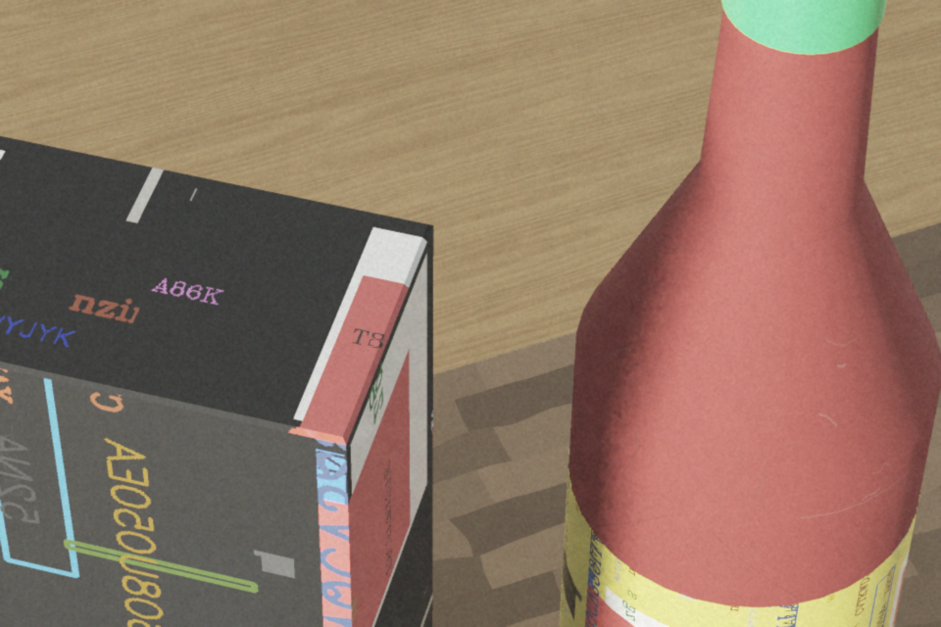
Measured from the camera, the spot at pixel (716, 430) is 57.7 centimeters away.
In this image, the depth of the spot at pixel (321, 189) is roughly 223.3 centimeters.
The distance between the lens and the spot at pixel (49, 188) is 50.2 centimeters.
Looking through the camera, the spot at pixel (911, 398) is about 58.8 centimeters away.
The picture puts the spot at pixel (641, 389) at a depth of 58.4 centimeters.
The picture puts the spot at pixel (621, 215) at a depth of 221.8 centimeters.
